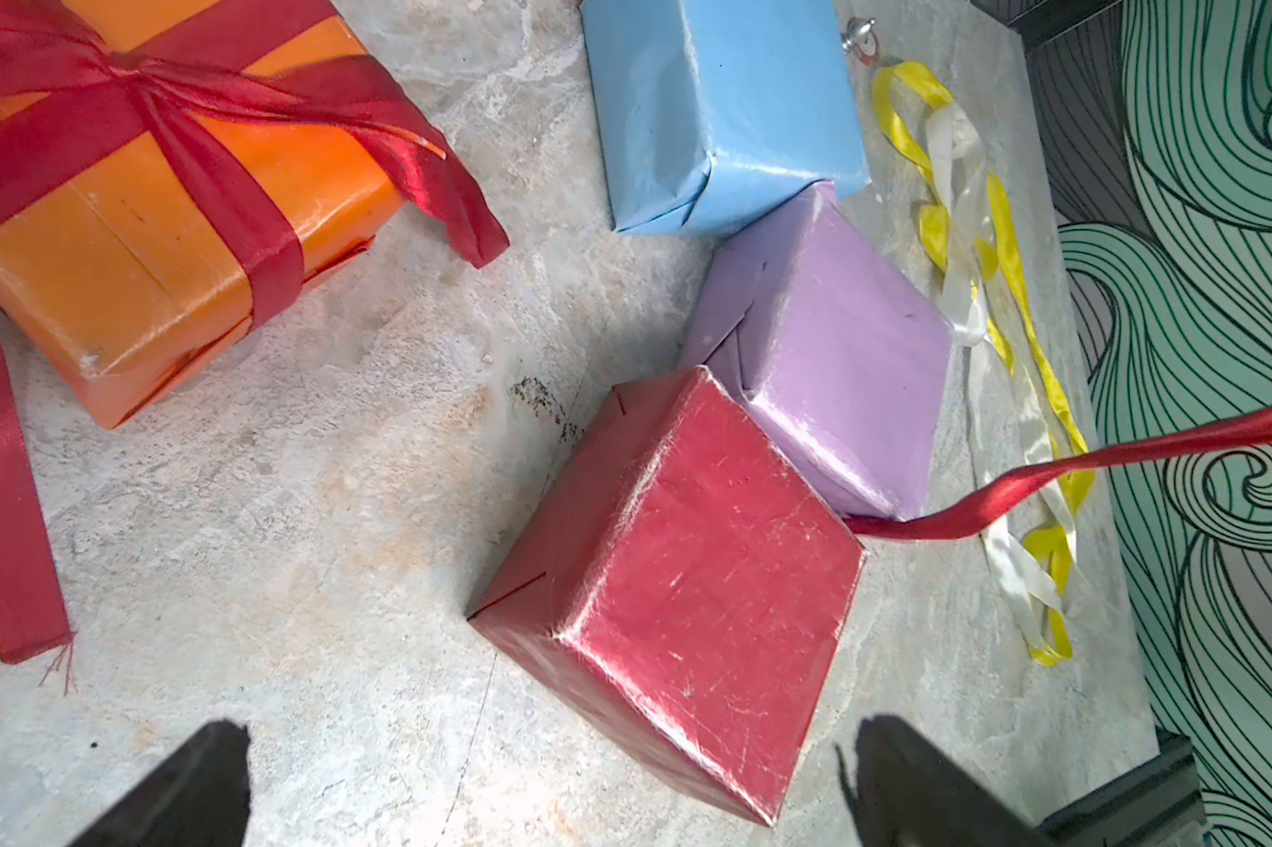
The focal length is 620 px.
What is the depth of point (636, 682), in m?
0.228
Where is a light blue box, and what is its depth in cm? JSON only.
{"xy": [721, 75], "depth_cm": 31.0}
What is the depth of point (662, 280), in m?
0.375
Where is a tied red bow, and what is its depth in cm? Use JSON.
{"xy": [127, 75], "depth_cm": 17.6}
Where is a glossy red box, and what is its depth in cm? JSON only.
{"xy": [675, 590], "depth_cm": 24.7}
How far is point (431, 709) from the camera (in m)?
0.267
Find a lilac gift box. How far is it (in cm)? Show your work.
Position in the image: (826, 360)
Opposite edges: (722, 244), (935, 441)
Size in pixels = sqrt((935 - 722)**2 + (441 - 244)**2) = 290 px
Real size ~ 15.7 cm
Distance from the camera = focal length * real size / size in pixels = 620 * 15.7 / 290 = 33.6 cm
